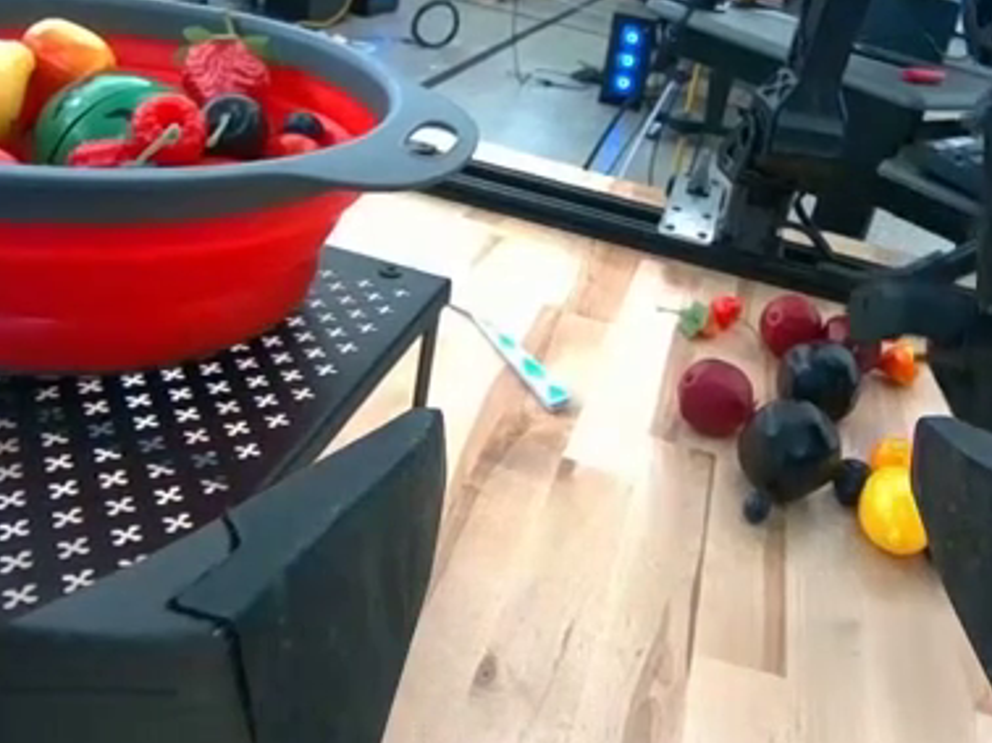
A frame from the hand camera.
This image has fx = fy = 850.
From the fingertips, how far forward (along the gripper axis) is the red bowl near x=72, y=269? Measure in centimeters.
I'd say 9.8 cm.

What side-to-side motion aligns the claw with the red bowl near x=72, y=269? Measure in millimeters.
For the red bowl near x=72, y=269: 140 mm left.

